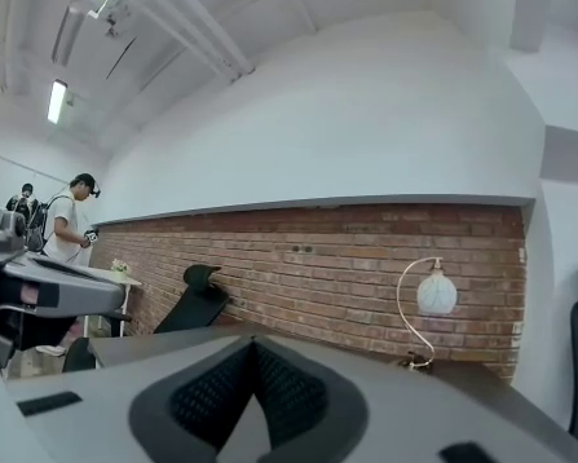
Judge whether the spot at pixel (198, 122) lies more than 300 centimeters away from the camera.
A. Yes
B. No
B
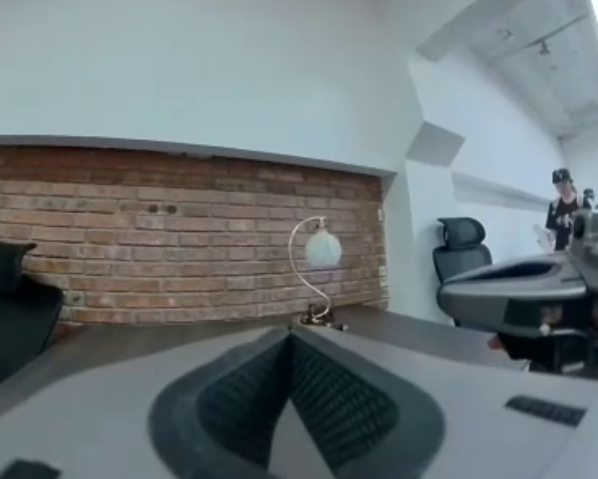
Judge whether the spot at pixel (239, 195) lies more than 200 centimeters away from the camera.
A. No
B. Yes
A
